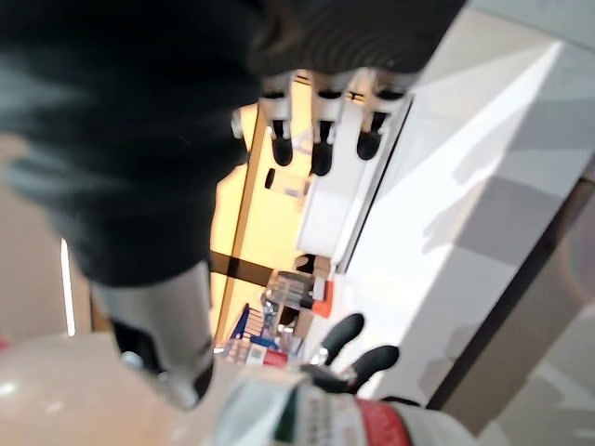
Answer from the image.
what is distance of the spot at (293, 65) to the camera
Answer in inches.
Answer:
About 3.1 in.
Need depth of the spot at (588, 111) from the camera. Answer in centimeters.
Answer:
About 15.9 cm.
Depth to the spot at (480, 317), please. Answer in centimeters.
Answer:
About 22.5 cm.
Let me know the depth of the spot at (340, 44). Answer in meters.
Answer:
About 0.071 m.
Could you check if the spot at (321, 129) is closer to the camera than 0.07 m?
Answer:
No.
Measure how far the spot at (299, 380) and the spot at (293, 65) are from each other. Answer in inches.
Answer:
About 4.8 in.
